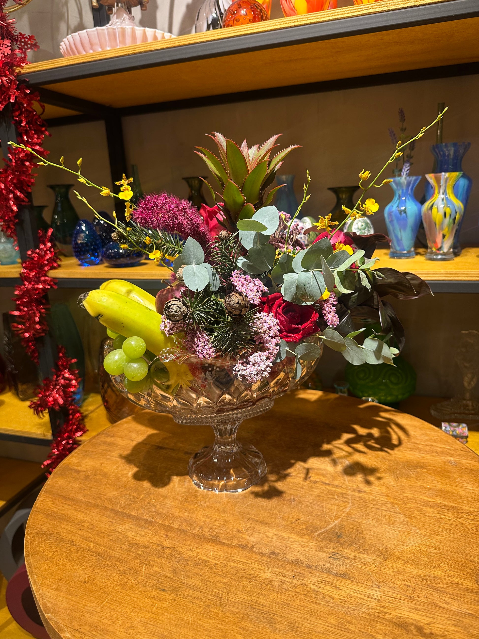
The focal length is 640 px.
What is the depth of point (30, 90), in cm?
111.2
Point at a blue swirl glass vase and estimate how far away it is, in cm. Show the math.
Location: (462, 184)
Edge pixels: (448, 142), (460, 254)
Apparent size = √((460 - 448)² + (254 - 142)²) = 113 px
Real size ≈ 18.7 cm
Depth = focal length × real size / apparent size = 640 × 18.7 / 113 = 105.9 cm
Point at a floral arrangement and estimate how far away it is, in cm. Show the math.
Location: (259, 270)
Edge pixels: (32, 152), (428, 292)
Apparent size = √((428 - 32)² + (292 - 152)²) = 420 px
Real size ≈ 47.7 cm
Depth = focal length × real size / apparent size = 640 × 47.7 / 420 = 72.7 cm
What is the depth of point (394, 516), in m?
0.777
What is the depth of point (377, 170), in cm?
123.3
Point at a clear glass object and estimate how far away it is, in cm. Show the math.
Location: (215, 410)
Edge pixels: (108, 341), (265, 464)
Apparent size = √((265 - 108)² + (464 - 341)²) = 199 px
Real size ≈ 23.6 cm
Depth = focal length × real size / apparent size = 640 × 23.6 / 199 = 75.9 cm
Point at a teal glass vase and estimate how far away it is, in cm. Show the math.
Location: (403, 217)
Edge pixels: (400, 257), (405, 176)
Apparent size = √((405 - 400)² + (257 - 176)²) = 81 px
Real size ≈ 13.4 cm
Depth = focal length × real size / apparent size = 640 × 13.4 / 81 = 105.9 cm
